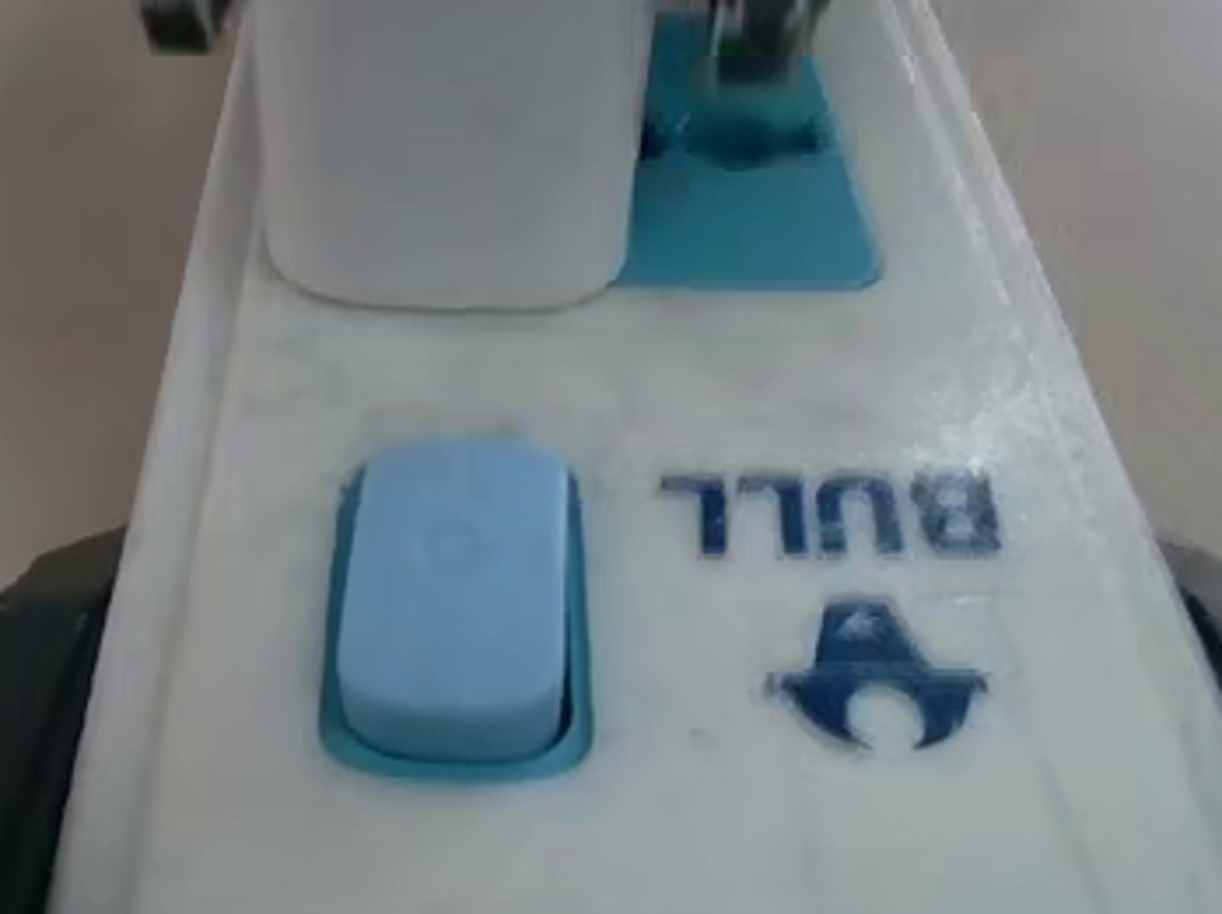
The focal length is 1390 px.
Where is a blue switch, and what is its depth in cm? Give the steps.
Pixel: (453, 579)
Opposite edges: (340, 598), (567, 605)
Apparent size = sqrt((567 - 340)**2 + (605 - 598)**2) = 227 px
True size ~ 1.1 cm
Distance = focal length * true size / apparent size = 1390 * 1.1 / 227 = 6.7 cm
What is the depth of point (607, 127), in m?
0.080
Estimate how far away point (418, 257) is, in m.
0.084
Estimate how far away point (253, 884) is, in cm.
6.3
